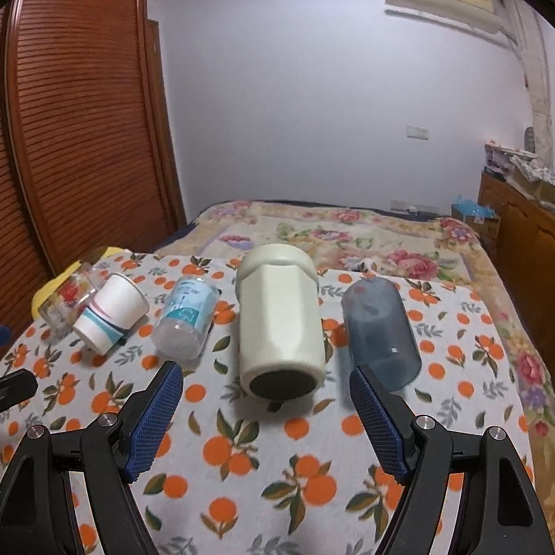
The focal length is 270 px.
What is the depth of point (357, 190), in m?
1.939
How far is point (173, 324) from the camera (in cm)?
24.7
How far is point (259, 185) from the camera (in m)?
2.122
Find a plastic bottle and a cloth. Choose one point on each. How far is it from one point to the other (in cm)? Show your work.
Plastic bottle: pixel (179, 336), depth: about 24.9 cm
Cloth: pixel (250, 486), depth: about 16.9 cm
Difference in the image plane: about 12.8 cm
Depth difference = 24.9 - 16.9 = 8.0 cm
Total distance = sqrt(difference in the image plane^2 + depth difference^2) = sqrt(12.8^2 + 8.0^2) = 15.1 cm
